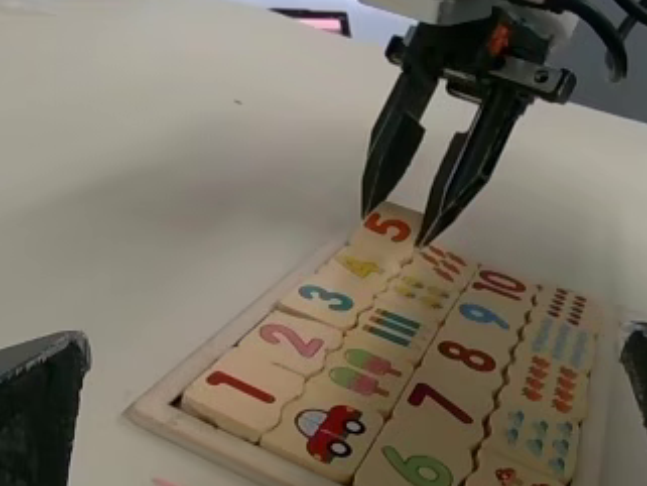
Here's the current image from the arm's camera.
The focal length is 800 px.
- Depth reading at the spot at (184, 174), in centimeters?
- Approximately 39.0cm.
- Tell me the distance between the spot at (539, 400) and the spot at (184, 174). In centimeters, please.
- Approximately 20.5cm.
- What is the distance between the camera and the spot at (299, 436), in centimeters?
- Approximately 22.5cm.
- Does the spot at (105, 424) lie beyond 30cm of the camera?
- No.
